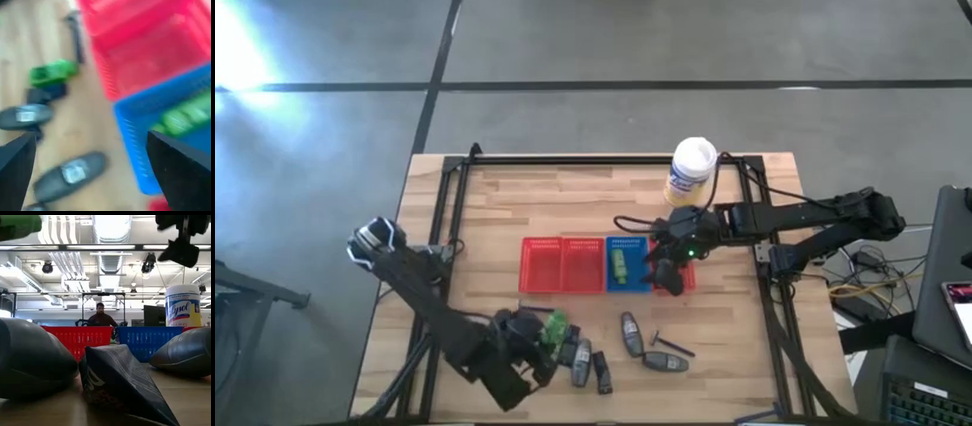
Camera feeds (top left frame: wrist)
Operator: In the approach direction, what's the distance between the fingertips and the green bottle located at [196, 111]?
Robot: It's 5.1 in.
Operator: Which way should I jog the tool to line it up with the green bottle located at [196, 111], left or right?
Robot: Right, judging by the image.
